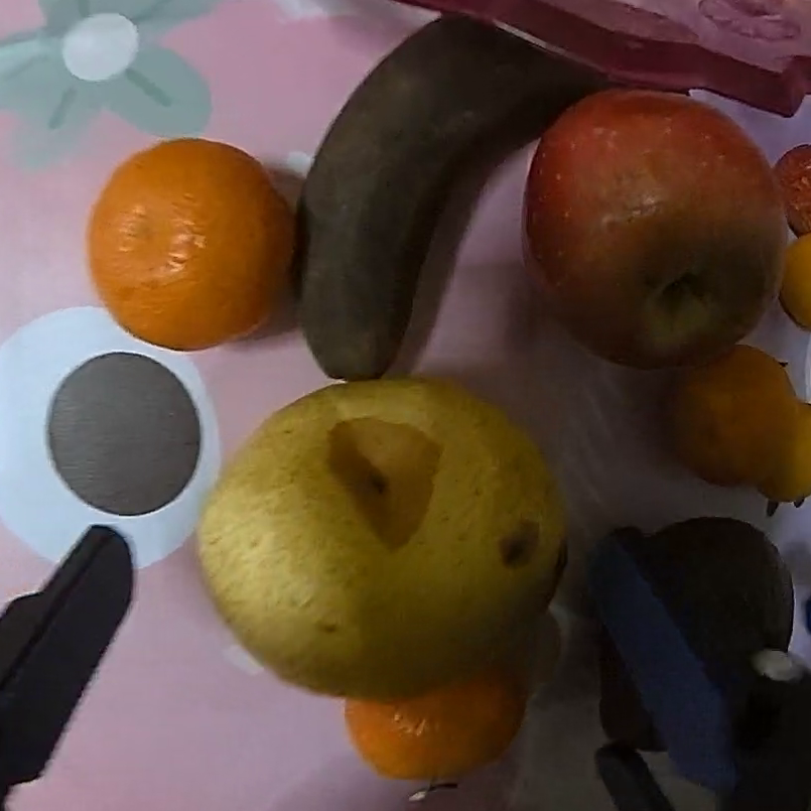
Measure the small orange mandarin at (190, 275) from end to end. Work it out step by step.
Real size ≈ 4.4 cm
Edge pixels: (190, 139), (190, 350)
Size in pixels = 350 − 139 = 211 px
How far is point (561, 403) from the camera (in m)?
0.165
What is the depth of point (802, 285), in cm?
15.9
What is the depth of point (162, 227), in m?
0.114
